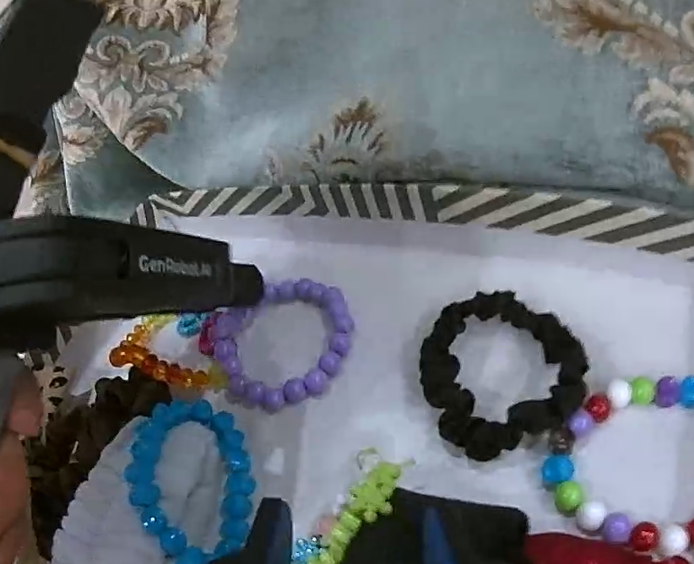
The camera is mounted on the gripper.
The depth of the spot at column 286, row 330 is 22.7 centimetres.
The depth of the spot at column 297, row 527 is 16.1 centimetres.
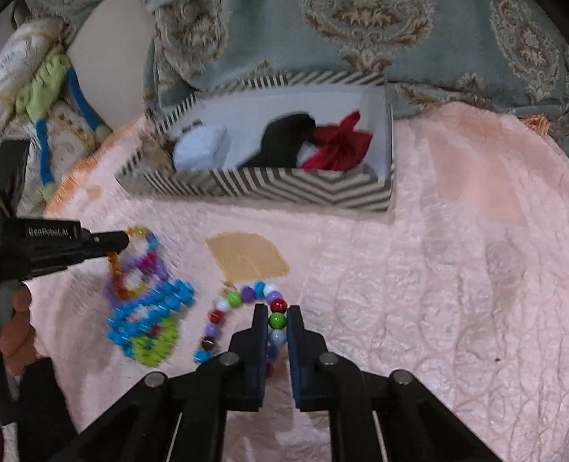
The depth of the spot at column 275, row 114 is 30.3 centimetres.
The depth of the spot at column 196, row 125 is 29.9 centimetres.
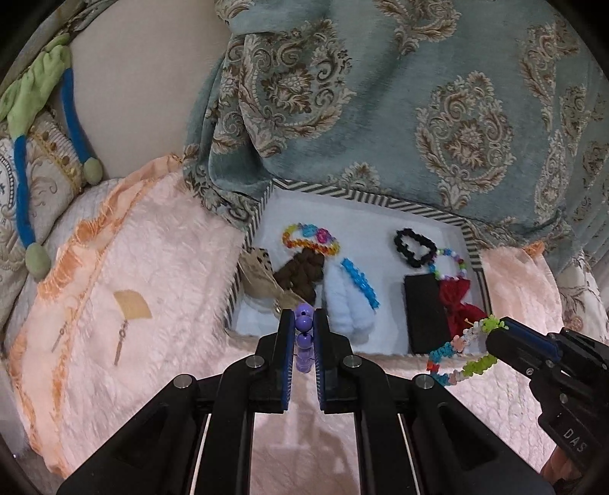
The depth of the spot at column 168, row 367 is 19.9 centimetres.
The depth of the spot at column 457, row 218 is 32.9 centimetres.
